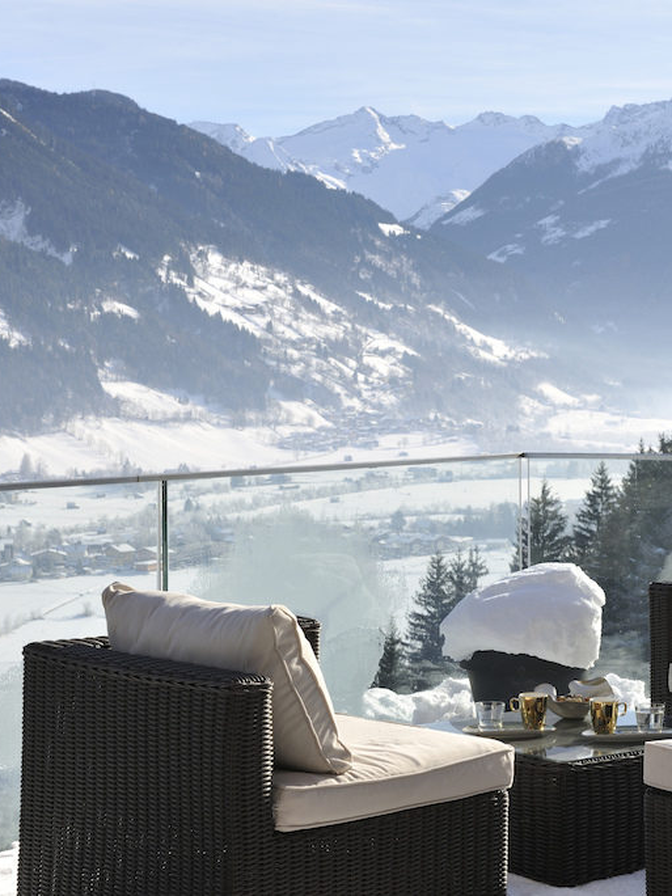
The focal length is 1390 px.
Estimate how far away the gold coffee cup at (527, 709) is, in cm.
331.1
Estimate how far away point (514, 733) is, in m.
3.264
